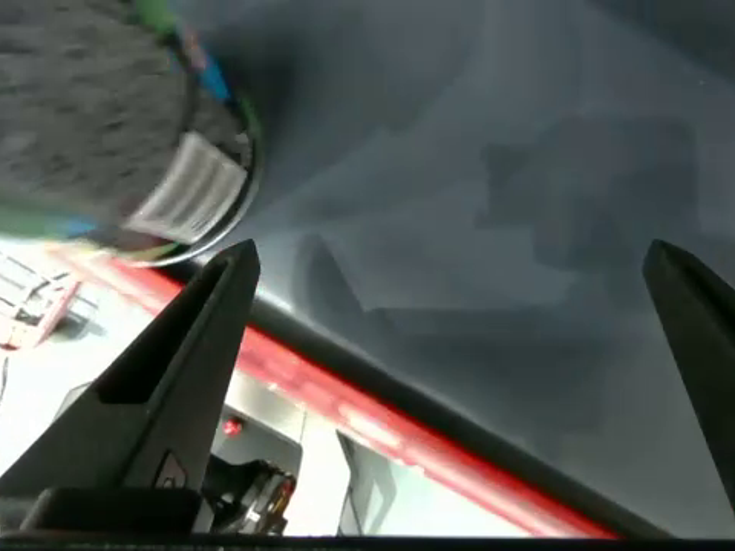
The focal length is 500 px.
estimated depth of the blurred blue-green cylindrical can at pixel column 75, row 124	93 mm
camera range to point column 685, row 35	163 mm
distance from camera to point column 437, row 58	166 mm
point column 660, row 179 camera distance	159 mm
distance from camera to point column 326, row 236	162 mm
